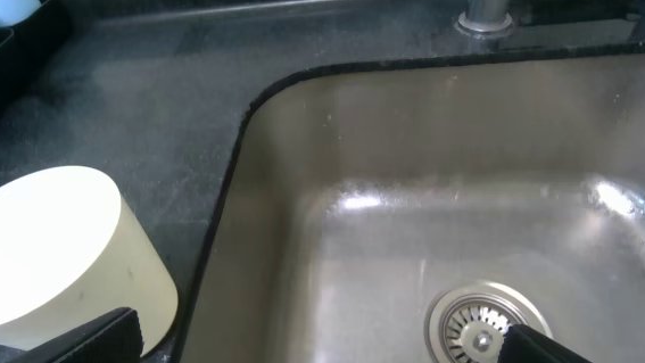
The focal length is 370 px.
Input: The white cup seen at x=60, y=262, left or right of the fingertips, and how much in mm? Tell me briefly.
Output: Roughly 98mm left for the white cup seen at x=60, y=262.
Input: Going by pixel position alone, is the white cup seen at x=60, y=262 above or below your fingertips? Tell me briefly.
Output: In the image, the white cup seen at x=60, y=262 is above the fingertips.
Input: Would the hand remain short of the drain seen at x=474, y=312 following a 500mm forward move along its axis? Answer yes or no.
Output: No.
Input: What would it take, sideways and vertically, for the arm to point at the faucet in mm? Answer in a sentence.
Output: You'd go 154mm right and 61mm up.
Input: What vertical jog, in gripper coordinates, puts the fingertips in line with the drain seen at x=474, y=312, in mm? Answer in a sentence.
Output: The gripper's vertical error to the drain seen at x=474, y=312, expressed in its own frame, is 205mm down.
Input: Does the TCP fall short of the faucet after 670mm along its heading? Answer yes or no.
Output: No.
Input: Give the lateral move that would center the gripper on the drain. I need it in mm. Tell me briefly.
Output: Maybe 156mm right.
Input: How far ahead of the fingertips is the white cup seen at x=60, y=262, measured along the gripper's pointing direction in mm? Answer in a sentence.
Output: It's 38mm.
